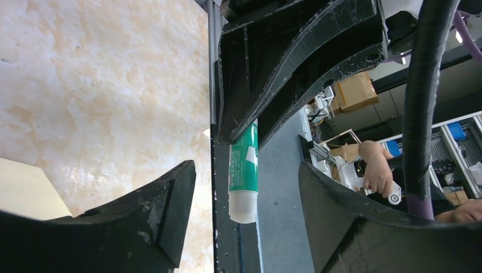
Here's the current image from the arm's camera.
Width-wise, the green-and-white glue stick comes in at 1.9 centimeters.
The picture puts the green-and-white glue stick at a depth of 16.4 centimeters.
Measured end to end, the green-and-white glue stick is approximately 5.8 centimeters.
